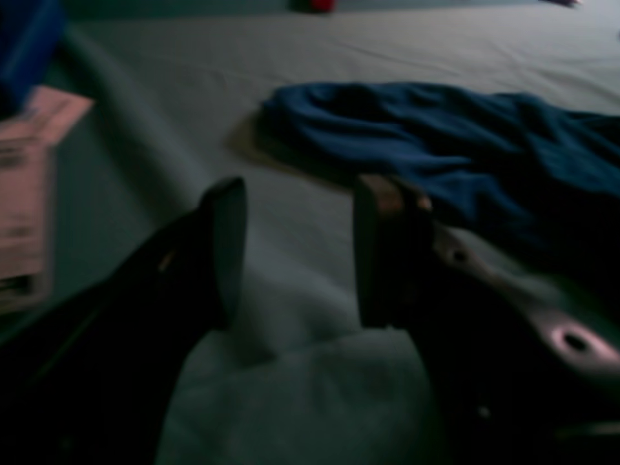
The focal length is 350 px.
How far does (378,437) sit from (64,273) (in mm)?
218

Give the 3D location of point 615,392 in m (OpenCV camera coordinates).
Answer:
(0.042, 0.022, 0.047)

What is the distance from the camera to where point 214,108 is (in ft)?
1.074

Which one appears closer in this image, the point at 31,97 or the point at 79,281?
the point at 79,281

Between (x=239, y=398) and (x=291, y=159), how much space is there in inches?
7.61

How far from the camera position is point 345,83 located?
1.167ft

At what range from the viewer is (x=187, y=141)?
0.300 metres

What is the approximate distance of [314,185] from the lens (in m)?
0.295

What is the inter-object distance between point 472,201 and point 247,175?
0.193 meters

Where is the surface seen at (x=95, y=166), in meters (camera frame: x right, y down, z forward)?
(-0.165, -0.050, 0.271)

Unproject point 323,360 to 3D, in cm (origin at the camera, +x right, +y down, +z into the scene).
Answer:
(0.9, 8.0, 21.9)

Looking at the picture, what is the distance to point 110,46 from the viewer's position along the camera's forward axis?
1.159 feet

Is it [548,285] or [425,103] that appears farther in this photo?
[425,103]

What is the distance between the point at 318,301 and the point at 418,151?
0.178 metres

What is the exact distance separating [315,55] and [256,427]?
0.377m

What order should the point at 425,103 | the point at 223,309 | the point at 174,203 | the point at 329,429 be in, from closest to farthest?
the point at 223,309 → the point at 329,429 → the point at 174,203 → the point at 425,103

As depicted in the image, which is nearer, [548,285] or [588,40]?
[548,285]

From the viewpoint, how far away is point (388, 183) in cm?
9.8

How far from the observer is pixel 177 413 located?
19.2 cm

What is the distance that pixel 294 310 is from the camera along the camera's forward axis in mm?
233

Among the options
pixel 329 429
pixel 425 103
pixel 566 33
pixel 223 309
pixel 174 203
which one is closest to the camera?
pixel 223 309

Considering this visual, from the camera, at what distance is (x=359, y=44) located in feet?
1.417

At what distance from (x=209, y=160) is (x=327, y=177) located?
0.325 ft
